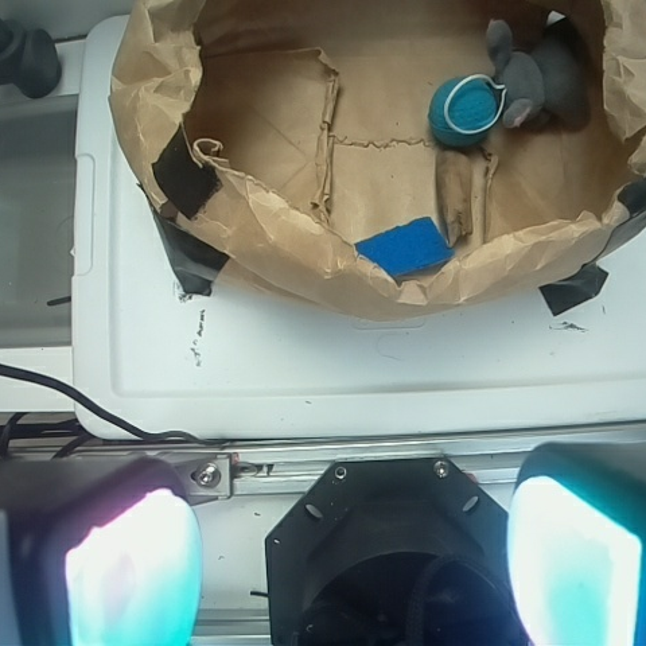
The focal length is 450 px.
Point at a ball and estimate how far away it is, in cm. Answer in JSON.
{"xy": [463, 106], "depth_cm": 25.0}
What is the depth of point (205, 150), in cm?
17.1
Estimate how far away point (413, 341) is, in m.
0.28
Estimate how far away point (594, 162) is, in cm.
26.3
